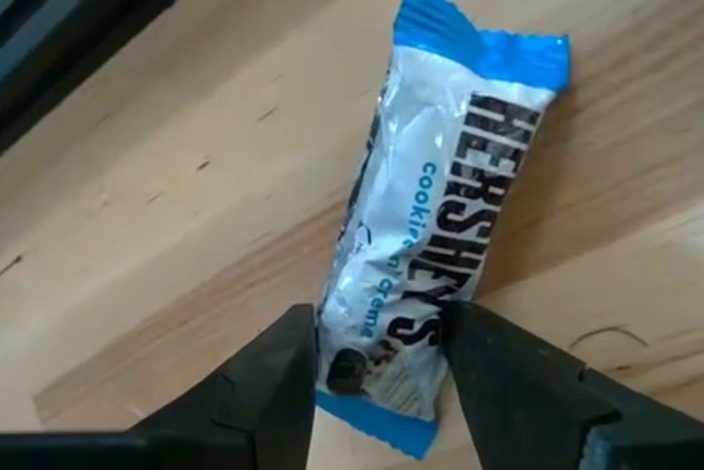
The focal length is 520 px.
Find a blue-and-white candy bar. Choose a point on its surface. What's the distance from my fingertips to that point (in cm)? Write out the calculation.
Where the fingertips would meet: pixel (396, 325), depth ≈ 10.9 cm
Blue-and-white candy bar: pixel (440, 189), depth ≈ 8.9 cm
Ahead = object depth - fingertip depth = 8.9 - 10.9 = -2.0 cm
Right of the fingertips ≈ 0.6 cm
Down from the fingertips ≈ -2.7 cm
Straight-line distance = √(ahead² + right² + down²) = √((-2.0)² + 0.6² + (-2.7)²) = 3.4 cm
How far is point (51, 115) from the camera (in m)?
0.125
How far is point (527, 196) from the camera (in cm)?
9.3
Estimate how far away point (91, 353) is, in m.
0.126
